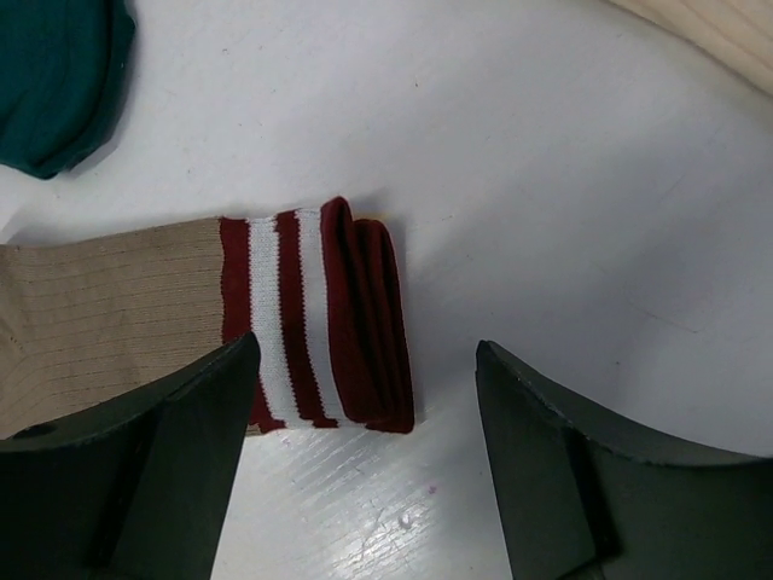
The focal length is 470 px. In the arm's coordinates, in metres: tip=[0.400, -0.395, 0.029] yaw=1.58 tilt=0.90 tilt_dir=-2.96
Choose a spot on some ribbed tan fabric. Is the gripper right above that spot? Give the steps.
Ribbed tan fabric: at (103, 314)
Going straight down, the gripper lands at: (365, 349)
Offset right in the picture: about -0.107 m
Offset up in the picture: about 0.008 m
Picture right, in the arm's axes = (cos(yaw), sin(yaw)) = (cos(1.58), sin(1.58)) = (-0.009, 1.000)
Picture up, in the arm's axes = (-sin(yaw), cos(yaw)) = (-1.000, -0.009)
Move = offset right * picture right + offset up * picture up = -0.107 * (-0.009, 1.000) + 0.008 * (-1.000, -0.009) = (-0.007, -0.107) m
Goal = tip + move = (0.400, -0.395) + (-0.007, -0.107) = (0.393, -0.502) m
Distance to move = sqrt((-0.007)^2 + (-0.107)^2) = 0.107 m
Lined up (within 0.02 m)? 0.107 >= 0.02, so no
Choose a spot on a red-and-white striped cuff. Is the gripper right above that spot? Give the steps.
Red-and-white striped cuff: at (309, 274)
Going straight down, the gripper lands at: (365, 349)
Offset right in the picture: about -0.021 m
Offset up in the picture: about 0.023 m
Picture right, in the arm's axes = (cos(yaw), sin(yaw)) = (cos(1.58), sin(1.58)) = (-0.009, 1.000)
Picture up, in the arm's axes = (-sin(yaw), cos(yaw)) = (-1.000, -0.009)
Move = offset right * picture right + offset up * picture up = -0.021 * (-0.009, 1.000) + 0.023 * (-1.000, -0.009) = (-0.023, -0.021) m
Goal = tip + move = (0.400, -0.395) + (-0.023, -0.021) = (0.377, -0.416) m
Distance to move = sqrt((-0.023)^2 + (-0.021)^2) = 0.031 m
Lined up (within 0.02 m)? 0.031 >= 0.02, so no
